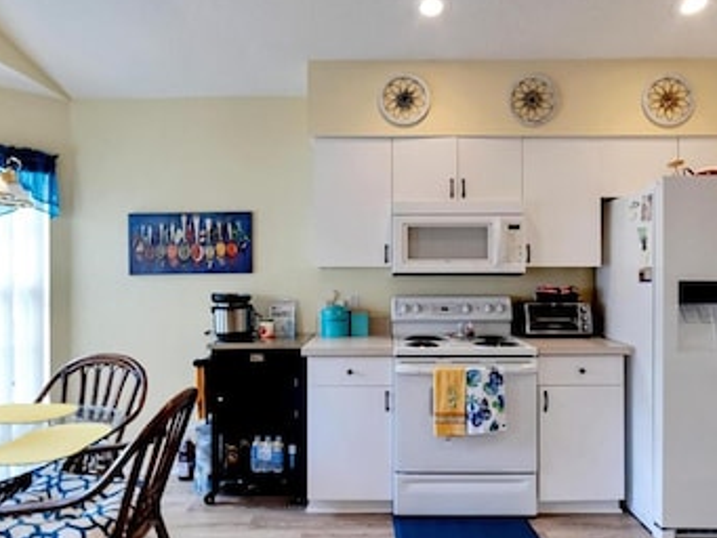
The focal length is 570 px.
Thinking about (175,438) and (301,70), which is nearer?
(175,438)

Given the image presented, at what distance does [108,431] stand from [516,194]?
8.26 ft

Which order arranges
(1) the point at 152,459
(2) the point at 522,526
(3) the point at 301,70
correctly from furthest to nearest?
(3) the point at 301,70 > (2) the point at 522,526 > (1) the point at 152,459

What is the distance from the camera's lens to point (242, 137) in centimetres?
396

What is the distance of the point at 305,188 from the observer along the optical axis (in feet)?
13.0

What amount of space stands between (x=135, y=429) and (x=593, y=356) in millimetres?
3018

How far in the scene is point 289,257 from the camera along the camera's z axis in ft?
13.0

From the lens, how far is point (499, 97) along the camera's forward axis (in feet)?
11.3

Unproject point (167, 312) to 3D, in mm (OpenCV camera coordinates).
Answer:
(-1310, 289, 4013)

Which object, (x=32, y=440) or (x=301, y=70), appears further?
(x=301, y=70)

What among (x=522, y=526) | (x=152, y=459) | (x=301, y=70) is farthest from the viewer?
(x=301, y=70)

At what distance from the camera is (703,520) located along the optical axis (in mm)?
2811

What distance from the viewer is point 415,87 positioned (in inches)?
136

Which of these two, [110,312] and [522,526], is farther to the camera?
[110,312]

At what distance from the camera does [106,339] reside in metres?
4.02

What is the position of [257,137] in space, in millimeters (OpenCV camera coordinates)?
(-690, -920, 3958)

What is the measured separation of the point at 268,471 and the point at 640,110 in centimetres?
312

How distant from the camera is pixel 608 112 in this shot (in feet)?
11.1

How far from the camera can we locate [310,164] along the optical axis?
13.0 feet

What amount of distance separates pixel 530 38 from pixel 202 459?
3186mm

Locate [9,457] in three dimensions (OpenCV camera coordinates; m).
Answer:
(-1.21, 0.65, 2.07)

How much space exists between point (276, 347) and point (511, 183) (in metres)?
1.74

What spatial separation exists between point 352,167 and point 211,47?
3.60 feet
